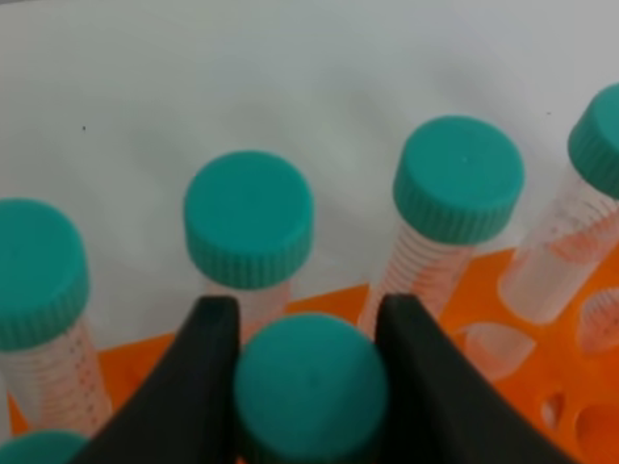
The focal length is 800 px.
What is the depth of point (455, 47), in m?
0.320
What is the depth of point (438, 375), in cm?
9.5
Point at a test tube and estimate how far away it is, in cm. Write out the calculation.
Pixel: (310, 391)
Opposite edges: (233, 391), (388, 391)
Size in pixels = 388 - 233 = 155 px
Actual size ≈ 2.0 cm
Depth = focal length · actual size / size in pixels = 800 · 2.0 / 155 = 10.3 cm
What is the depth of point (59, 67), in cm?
29.3
